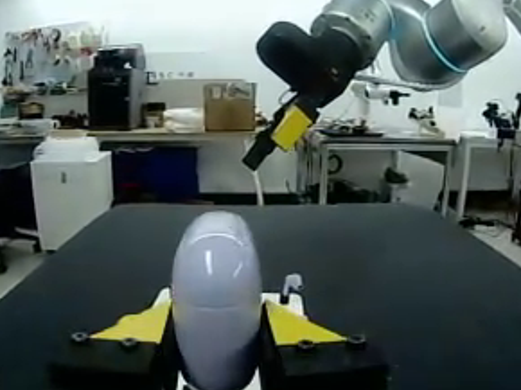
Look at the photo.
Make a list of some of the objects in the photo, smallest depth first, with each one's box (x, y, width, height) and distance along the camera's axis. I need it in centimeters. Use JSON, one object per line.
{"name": "white cabinet", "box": [31, 153, 82, 97], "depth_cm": 220.1}
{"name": "cardboard box", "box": [203, 81, 52, 50], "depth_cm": 256.5}
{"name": "black coffee machine", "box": [88, 45, 58, 84], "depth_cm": 269.7}

